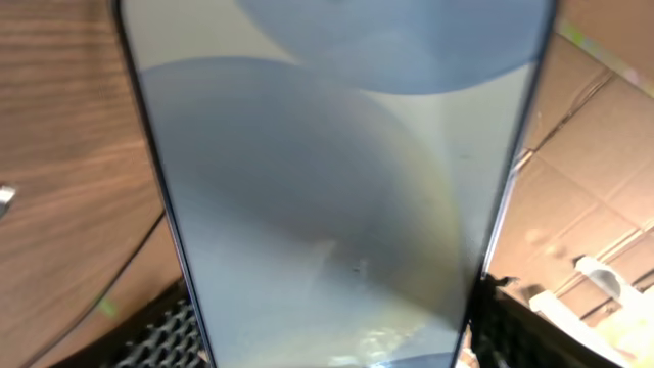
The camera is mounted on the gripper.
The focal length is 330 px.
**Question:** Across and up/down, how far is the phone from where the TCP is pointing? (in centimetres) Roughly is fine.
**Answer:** right by 0 cm, up by 6 cm

